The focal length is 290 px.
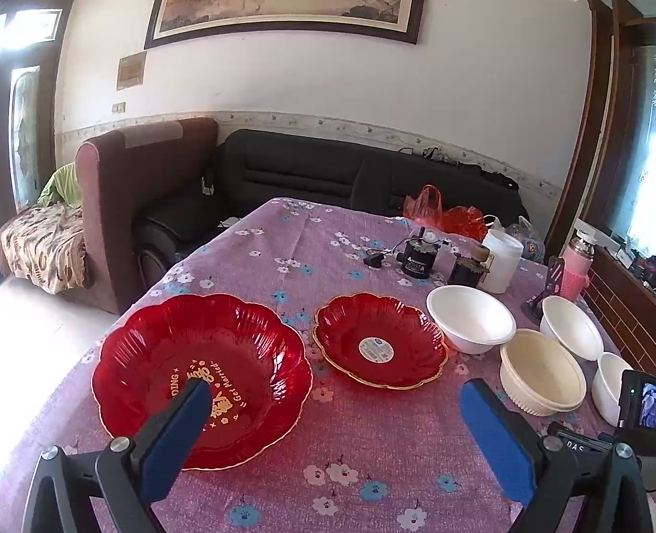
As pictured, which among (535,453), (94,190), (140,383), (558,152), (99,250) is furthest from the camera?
(558,152)

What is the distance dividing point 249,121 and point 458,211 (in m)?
1.398

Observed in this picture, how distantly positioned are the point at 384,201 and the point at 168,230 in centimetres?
108.7

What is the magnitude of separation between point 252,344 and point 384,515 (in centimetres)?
21.5

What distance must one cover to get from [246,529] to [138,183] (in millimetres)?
1456

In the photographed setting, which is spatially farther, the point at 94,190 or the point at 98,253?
the point at 98,253

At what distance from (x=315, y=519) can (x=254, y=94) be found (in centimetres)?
203.9

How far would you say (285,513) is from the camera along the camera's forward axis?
16.5 centimetres

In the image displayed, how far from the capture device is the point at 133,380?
0.222 m

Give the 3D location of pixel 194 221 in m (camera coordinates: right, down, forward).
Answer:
(-0.644, -0.228, 1.314)

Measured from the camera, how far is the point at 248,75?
62.15 inches

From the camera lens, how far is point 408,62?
1.414 meters

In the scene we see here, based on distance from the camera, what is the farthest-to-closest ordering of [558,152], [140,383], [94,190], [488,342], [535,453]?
[558,152], [94,190], [488,342], [140,383], [535,453]

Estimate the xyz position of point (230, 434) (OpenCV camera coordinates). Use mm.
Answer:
(-88, 147, 220)

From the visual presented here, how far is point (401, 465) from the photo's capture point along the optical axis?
21.4 cm

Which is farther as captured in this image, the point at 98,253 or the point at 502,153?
the point at 502,153

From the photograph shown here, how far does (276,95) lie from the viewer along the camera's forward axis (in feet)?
5.352

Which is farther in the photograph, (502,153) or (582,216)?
(502,153)

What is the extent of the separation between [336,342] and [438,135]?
1.689 meters

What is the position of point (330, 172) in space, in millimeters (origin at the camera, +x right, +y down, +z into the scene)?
(12, -515, 1556)

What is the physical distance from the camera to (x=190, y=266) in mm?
424

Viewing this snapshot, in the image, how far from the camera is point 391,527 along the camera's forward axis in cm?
16.0

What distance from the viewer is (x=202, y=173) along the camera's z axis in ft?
5.443
